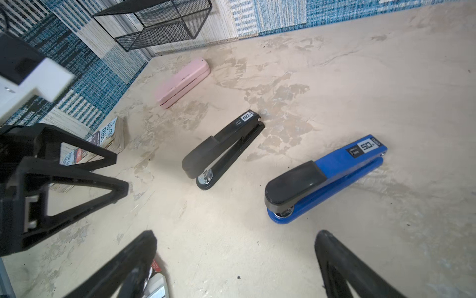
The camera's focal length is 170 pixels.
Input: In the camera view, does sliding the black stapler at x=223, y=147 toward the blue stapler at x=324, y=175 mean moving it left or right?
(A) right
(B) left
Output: A
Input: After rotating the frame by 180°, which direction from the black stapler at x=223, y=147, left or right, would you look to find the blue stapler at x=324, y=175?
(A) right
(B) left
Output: B
